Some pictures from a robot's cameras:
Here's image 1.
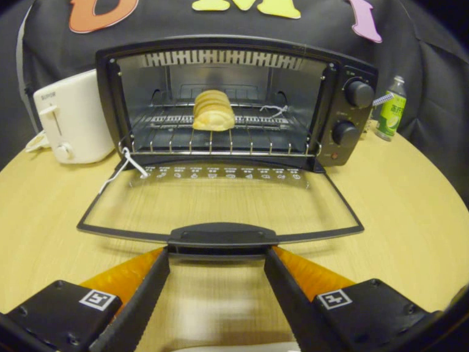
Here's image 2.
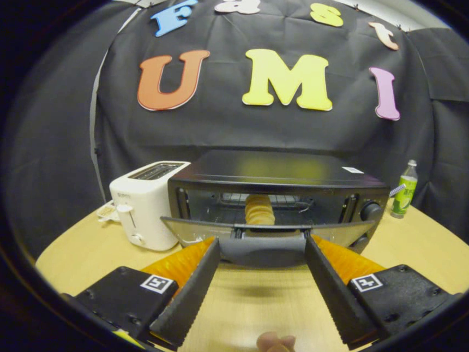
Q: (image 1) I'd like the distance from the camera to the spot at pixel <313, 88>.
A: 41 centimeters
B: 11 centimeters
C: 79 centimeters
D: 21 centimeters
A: D
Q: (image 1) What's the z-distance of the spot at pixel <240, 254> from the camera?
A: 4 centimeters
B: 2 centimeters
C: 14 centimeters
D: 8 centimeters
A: C
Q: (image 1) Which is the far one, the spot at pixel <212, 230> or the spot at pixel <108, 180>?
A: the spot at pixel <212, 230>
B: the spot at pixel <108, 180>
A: B
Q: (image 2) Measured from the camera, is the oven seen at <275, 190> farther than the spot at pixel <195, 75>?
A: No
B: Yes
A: A
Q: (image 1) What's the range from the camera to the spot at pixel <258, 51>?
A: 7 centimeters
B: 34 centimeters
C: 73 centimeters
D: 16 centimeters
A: D
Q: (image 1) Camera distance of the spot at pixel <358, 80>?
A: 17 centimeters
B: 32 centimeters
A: A
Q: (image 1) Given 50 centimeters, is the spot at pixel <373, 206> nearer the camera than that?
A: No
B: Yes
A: B
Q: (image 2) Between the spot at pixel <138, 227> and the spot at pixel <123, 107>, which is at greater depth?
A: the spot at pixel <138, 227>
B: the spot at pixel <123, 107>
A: B
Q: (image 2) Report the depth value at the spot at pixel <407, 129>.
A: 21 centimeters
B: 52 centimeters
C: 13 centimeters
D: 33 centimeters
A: B
